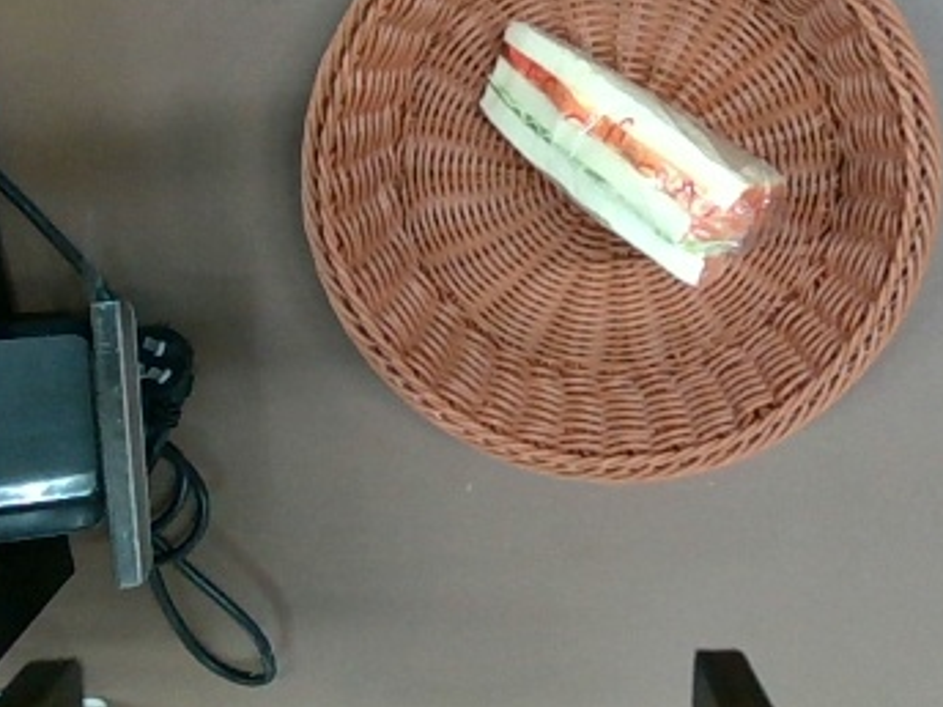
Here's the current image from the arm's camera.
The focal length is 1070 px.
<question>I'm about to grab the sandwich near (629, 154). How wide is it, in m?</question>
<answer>It measures about 0.05m.</answer>
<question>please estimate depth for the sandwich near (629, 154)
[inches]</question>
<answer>17in.</answer>
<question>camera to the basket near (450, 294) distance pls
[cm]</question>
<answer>About 55cm.</answer>
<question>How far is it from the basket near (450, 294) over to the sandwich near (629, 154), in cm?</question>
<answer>Best guess: 16cm.</answer>
